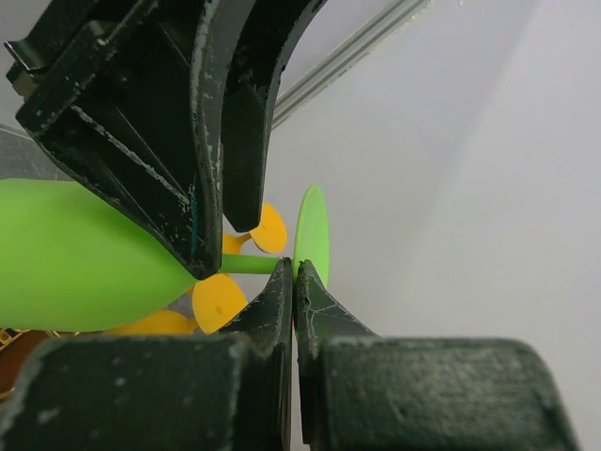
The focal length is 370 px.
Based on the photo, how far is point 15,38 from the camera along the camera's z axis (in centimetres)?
53.0

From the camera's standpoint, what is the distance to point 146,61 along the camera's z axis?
0.367 feet

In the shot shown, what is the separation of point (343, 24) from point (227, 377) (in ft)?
2.415

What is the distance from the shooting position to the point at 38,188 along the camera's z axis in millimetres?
183

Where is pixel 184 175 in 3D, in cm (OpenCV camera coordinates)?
(-4.1, -1.8, 13.0)

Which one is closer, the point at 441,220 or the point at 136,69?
the point at 136,69

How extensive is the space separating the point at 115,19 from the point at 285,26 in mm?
64

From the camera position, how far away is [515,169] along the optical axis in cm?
47.8

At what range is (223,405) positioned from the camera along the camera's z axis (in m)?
0.031

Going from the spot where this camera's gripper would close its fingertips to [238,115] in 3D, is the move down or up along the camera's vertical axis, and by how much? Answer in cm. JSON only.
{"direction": "up", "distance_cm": 6.8}

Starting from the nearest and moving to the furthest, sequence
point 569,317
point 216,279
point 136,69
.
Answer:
1. point 136,69
2. point 216,279
3. point 569,317

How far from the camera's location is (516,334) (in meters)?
0.428

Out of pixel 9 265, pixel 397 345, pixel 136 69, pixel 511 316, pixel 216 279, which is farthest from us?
pixel 511 316

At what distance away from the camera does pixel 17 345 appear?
42.4cm

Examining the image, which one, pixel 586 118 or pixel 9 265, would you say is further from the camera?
pixel 586 118

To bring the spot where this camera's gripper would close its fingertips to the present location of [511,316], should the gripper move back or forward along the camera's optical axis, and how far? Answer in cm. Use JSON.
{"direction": "forward", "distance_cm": 28.7}

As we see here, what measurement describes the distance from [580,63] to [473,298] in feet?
1.083

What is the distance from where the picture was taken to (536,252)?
0.437 metres

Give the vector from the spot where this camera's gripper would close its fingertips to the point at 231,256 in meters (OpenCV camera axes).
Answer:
(-0.031, -0.003, 0.026)

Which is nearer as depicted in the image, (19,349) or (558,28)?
(19,349)

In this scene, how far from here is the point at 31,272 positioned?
6.34 inches

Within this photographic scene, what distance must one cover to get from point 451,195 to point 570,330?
215mm

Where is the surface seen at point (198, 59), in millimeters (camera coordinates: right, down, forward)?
(-27, -44, 95)

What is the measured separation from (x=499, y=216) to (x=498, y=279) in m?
0.082

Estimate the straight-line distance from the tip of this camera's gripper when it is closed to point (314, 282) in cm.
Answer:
3.8

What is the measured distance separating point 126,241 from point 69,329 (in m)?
0.055

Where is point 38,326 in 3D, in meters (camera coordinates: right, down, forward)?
(-0.127, 0.049, 0.176)
